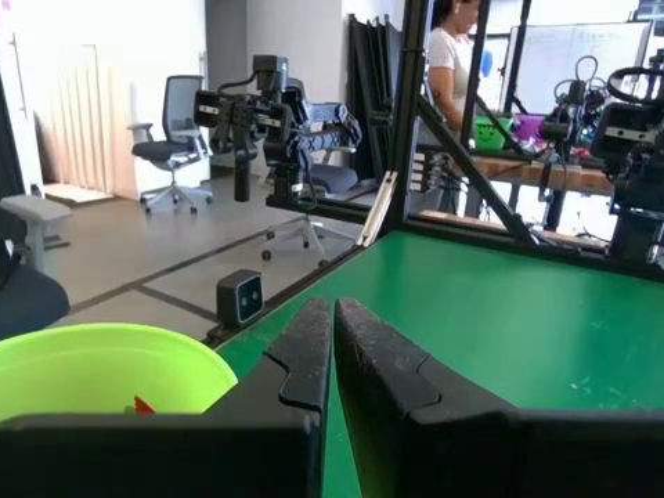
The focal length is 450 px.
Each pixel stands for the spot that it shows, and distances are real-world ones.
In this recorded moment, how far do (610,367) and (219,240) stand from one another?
293.9 cm

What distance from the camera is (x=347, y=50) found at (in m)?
3.518

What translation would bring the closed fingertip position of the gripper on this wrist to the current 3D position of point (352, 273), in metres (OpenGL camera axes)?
(0.024, -0.015, -0.512)

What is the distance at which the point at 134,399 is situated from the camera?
0.778ft

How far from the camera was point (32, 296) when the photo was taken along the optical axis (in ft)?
2.838

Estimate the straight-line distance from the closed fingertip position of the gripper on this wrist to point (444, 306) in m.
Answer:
0.445

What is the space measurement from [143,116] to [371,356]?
3.889 metres

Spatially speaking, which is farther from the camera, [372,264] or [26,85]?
[26,85]

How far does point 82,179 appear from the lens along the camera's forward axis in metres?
3.817

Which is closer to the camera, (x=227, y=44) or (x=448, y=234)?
(x=448, y=234)

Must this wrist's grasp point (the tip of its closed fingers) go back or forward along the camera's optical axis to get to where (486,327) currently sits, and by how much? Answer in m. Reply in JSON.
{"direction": "forward", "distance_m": 0.379}

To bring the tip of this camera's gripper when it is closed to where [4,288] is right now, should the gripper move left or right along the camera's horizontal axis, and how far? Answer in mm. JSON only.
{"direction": "left", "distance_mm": 685}

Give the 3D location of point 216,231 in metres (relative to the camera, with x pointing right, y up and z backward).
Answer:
(-0.870, 0.130, -3.329)

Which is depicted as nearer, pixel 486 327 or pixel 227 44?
pixel 486 327

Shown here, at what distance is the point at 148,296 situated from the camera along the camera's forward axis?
225.3 cm

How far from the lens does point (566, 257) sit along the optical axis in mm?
728

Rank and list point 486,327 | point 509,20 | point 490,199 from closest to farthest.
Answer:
point 486,327 < point 490,199 < point 509,20

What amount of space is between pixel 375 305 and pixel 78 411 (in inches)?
13.78

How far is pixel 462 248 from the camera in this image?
755 mm

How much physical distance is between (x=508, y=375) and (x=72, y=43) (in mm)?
4054

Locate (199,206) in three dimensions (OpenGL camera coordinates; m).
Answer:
(-1.158, 0.369, -3.861)

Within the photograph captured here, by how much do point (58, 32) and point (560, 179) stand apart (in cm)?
365.2

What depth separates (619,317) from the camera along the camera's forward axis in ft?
1.783

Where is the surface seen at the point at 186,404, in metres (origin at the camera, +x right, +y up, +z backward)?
(-0.075, -0.080, -0.227)

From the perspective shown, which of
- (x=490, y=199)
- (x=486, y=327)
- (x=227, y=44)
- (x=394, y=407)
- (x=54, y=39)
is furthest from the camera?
(x=227, y=44)

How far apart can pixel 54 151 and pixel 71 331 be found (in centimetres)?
436.7

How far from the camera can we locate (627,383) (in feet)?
1.342
